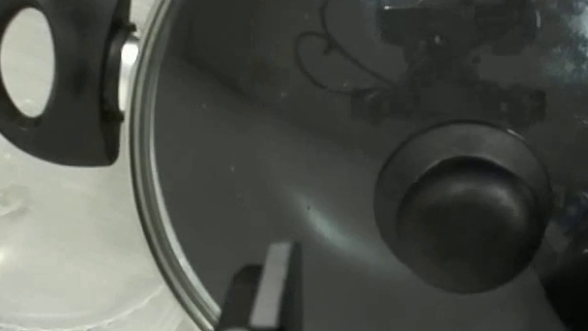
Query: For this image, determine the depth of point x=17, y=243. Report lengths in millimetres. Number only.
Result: 444
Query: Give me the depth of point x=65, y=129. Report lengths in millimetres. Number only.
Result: 292
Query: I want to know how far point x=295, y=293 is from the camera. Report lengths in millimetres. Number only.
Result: 139
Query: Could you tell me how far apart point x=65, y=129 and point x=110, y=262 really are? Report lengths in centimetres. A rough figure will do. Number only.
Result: 16
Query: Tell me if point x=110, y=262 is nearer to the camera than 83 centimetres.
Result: Yes
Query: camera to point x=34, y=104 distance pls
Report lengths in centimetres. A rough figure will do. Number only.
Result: 40
